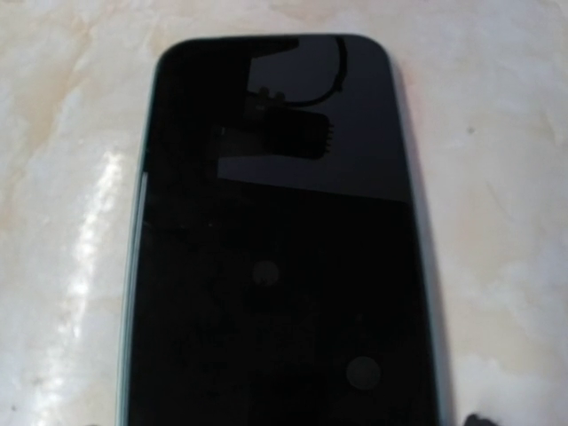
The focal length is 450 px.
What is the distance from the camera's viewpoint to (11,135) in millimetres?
133

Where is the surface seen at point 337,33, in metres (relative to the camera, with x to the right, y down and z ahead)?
(0.018, -0.056, 0.134)

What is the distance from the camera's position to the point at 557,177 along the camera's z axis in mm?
120

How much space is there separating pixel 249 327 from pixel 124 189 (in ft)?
0.179

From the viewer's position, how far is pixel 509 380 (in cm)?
10.0

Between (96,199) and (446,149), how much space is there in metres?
0.101

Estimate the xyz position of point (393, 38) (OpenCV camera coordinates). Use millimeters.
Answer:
(38, -58, 141)

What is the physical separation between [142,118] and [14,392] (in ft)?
0.280

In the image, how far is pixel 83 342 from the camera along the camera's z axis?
0.107 meters

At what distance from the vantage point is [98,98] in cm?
13.6

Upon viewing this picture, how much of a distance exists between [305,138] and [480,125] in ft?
0.178

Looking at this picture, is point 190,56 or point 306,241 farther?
point 190,56

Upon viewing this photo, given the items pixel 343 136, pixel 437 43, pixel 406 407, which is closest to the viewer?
pixel 406 407

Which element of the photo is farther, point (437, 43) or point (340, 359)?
point (437, 43)

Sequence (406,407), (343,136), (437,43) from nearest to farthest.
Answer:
(406,407), (343,136), (437,43)

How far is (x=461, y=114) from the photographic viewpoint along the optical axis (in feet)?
0.424

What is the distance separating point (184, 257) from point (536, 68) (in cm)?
12.8

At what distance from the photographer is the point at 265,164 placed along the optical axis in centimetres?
11.7

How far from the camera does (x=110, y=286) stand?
0.113 metres

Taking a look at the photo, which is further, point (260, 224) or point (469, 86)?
point (469, 86)

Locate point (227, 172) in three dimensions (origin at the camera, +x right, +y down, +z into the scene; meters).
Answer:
(-0.013, -0.011, 0.116)

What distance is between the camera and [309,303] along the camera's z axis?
0.101 meters

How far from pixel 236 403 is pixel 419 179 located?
0.075 meters
